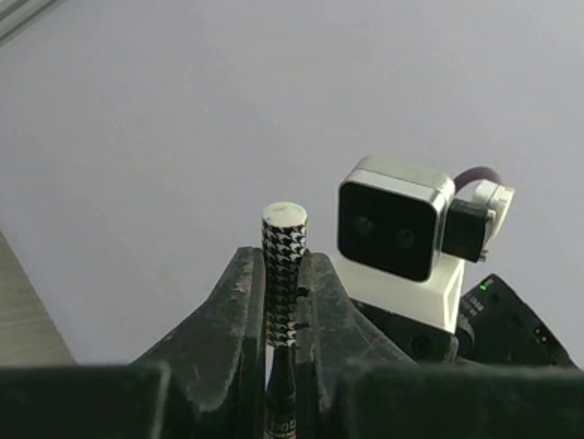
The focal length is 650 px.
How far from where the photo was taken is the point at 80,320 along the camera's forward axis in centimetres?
72.7

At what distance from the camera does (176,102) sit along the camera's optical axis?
0.747 meters

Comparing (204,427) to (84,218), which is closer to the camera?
(204,427)

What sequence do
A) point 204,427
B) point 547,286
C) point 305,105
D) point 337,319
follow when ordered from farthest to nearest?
point 305,105 > point 547,286 > point 337,319 > point 204,427

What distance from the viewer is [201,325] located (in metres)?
0.101

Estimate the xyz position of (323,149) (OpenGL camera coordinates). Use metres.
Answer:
(0.035, 0.078, -0.721)

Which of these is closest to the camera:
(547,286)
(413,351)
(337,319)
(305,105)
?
(337,319)

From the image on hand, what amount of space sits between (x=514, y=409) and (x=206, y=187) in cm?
71.0

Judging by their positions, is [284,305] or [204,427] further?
[284,305]

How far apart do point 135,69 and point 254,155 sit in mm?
178

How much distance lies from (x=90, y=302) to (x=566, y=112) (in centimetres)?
56.4

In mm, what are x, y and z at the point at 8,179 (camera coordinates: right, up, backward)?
(-334, 47, -758)

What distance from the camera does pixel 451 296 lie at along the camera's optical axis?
0.268 meters

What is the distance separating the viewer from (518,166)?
0.694m

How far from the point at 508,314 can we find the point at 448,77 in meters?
0.449

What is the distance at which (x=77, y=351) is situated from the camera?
0.711 m

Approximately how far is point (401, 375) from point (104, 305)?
2.420 ft

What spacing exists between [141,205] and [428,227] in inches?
21.16

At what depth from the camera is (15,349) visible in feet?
2.014

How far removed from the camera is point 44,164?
2.487 ft

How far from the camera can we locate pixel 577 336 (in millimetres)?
671

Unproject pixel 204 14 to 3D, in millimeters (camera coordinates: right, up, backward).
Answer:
(-103, 241, -753)
